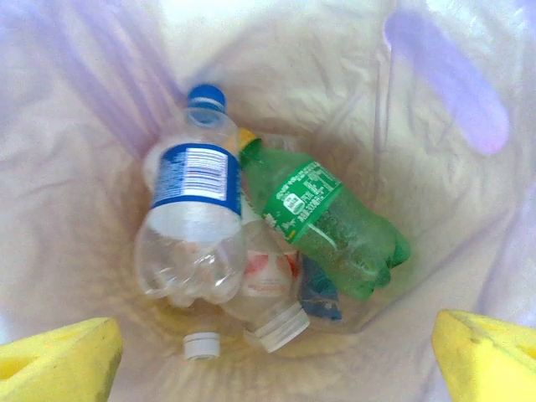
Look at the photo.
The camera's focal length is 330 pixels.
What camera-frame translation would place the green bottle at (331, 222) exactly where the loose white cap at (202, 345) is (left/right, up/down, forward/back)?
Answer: 10 cm to the left, then 10 cm down, then 4 cm forward.
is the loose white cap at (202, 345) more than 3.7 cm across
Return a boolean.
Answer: False
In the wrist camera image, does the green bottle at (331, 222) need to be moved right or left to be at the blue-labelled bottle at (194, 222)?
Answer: Left.
